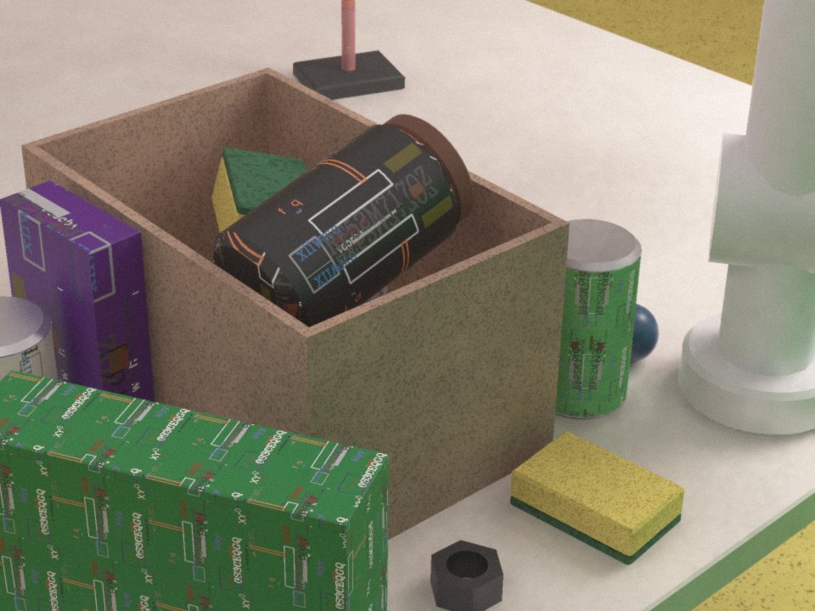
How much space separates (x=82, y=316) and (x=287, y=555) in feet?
0.88

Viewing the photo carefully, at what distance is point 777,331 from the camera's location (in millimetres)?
1075

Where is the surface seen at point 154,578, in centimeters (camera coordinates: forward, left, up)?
(82.2, 12.7, -13.6)

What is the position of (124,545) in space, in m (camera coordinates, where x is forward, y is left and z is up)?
(0.817, 0.141, -0.119)

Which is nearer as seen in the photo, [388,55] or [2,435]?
[2,435]

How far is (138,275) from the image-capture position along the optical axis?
0.98 metres

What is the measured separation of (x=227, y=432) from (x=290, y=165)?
32.0cm

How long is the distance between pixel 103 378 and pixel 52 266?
0.07 meters

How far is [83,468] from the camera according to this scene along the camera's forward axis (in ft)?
2.62

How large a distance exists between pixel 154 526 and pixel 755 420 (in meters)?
0.45

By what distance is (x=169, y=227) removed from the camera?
116.9 centimetres

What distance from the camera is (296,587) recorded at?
79.2 centimetres

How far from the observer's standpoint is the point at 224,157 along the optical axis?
3.572 ft

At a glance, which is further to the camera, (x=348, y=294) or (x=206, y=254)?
(x=206, y=254)

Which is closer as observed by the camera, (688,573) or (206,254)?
(688,573)

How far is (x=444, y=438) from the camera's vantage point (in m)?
0.99

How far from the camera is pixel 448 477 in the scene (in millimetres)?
1012
